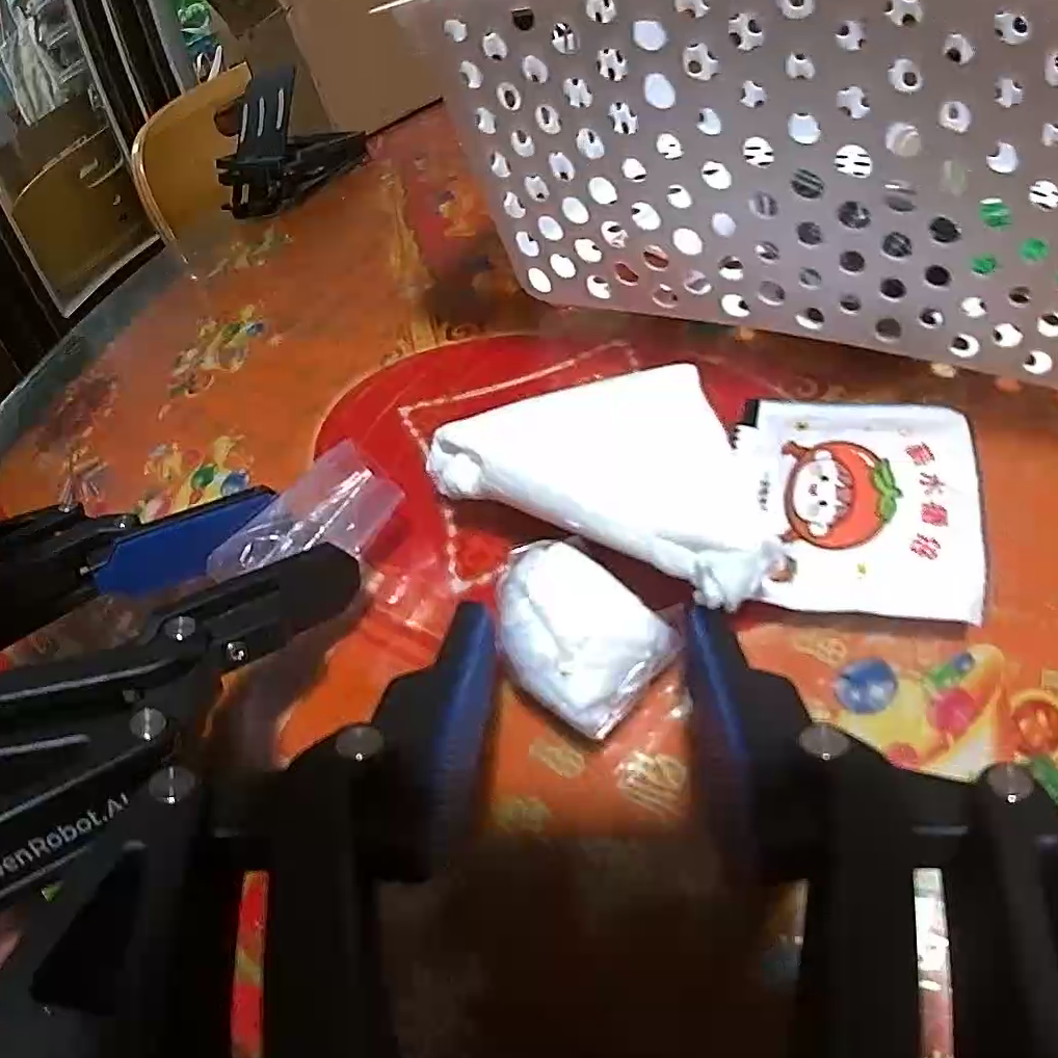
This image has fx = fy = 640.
(1) Given the white printed packet seen at (x=869, y=496) and the white cloth seen at (x=586, y=646), return the one closer to the camera.
A) the white printed packet B) the white cloth
Solution: B
